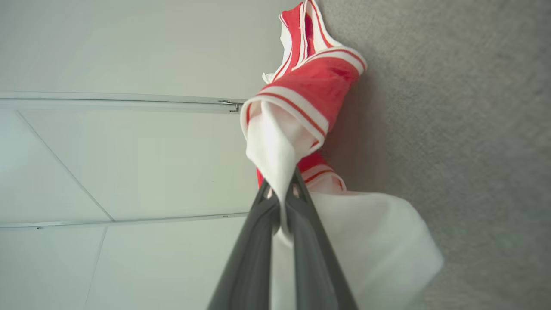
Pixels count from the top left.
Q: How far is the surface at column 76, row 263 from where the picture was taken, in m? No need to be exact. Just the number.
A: 0.92
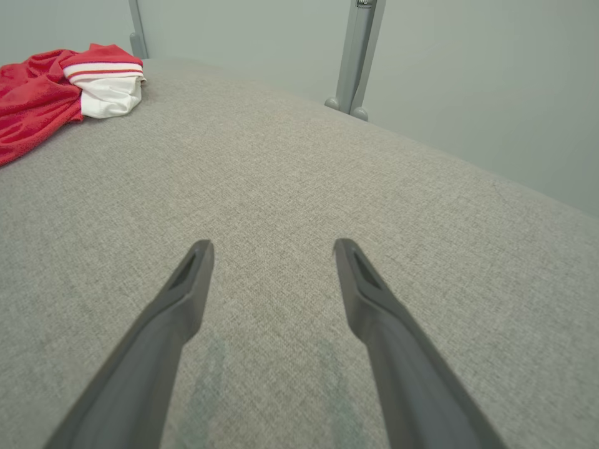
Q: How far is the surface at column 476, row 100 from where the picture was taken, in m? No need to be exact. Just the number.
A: 0.51
